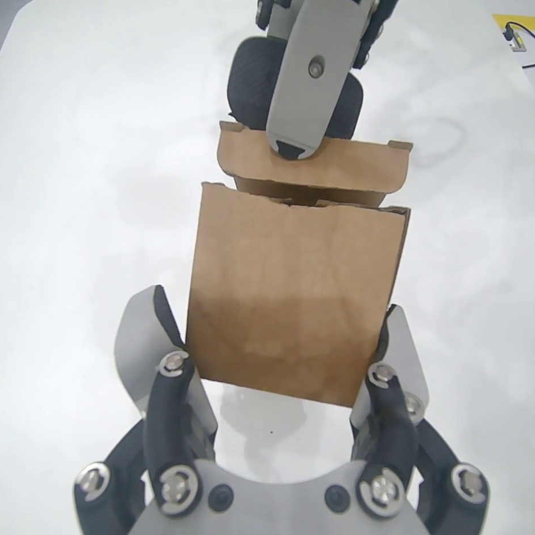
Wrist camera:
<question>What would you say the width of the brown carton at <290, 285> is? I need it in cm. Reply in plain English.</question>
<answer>Roughly 7.7 centimeters.</answer>
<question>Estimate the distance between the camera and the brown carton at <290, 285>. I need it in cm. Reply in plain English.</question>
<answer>Roughly 10.5 centimeters from the viewpoint.</answer>
